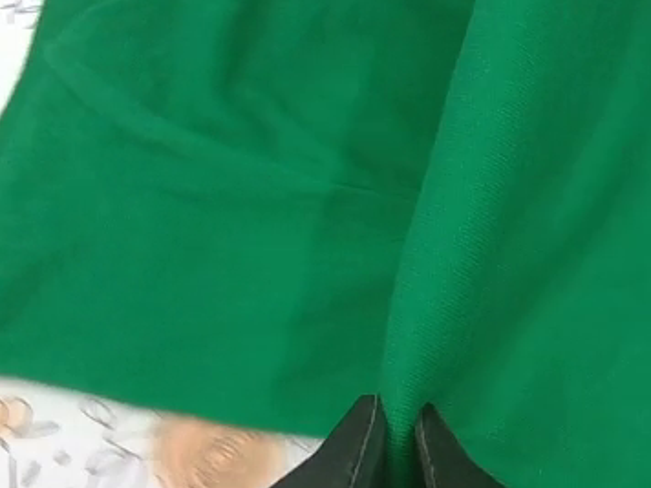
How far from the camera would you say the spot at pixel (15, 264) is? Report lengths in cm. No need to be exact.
Somewhere near 22 centimeters.
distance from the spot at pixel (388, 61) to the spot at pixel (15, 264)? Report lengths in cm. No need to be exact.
They're about 13 centimeters apart.
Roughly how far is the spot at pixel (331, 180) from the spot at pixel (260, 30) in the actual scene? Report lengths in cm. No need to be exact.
I get 5 centimeters.
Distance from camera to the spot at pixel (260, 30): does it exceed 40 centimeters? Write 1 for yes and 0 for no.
0
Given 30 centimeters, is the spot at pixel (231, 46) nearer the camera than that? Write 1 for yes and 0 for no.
1
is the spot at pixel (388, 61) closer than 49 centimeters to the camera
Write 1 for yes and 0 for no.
1
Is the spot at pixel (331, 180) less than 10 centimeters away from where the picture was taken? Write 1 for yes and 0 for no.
0
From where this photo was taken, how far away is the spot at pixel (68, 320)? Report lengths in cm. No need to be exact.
Around 22 centimeters.
